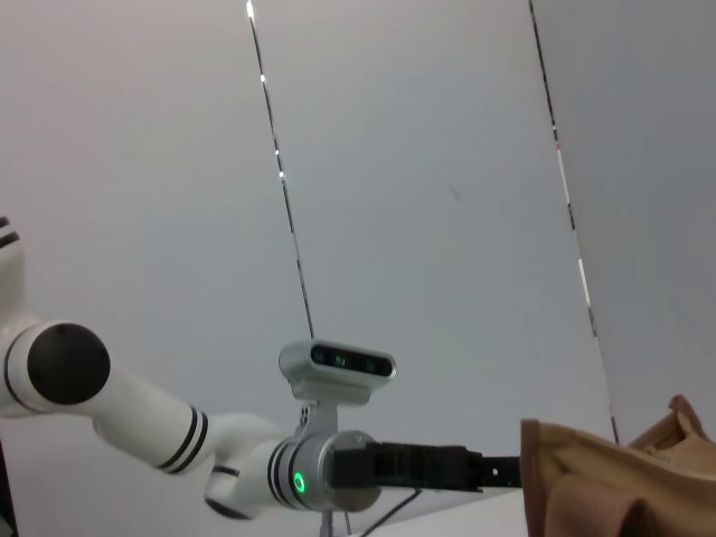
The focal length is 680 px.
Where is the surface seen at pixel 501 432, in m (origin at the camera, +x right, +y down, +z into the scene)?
(0.193, 0.230, 0.963)

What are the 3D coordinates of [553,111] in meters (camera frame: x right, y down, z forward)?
(0.273, -0.231, 0.992)

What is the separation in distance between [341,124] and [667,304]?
1.576ft

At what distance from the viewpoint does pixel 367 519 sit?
921 mm

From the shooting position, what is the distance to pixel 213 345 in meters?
0.88

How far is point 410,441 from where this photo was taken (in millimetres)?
934

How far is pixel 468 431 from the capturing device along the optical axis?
95.3cm

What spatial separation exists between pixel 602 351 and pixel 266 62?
62.4 centimetres

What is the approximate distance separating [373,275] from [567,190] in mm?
318

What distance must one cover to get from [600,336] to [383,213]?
0.36 metres

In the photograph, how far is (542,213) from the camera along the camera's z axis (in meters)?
0.99

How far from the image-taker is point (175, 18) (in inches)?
34.89

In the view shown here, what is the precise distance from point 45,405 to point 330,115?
0.56 metres

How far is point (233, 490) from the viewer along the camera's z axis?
1.850ft

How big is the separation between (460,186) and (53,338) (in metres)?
0.62

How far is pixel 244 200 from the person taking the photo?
897 mm

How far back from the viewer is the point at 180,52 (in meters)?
0.89

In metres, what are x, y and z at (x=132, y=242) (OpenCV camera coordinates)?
(-0.296, -0.036, 0.865)
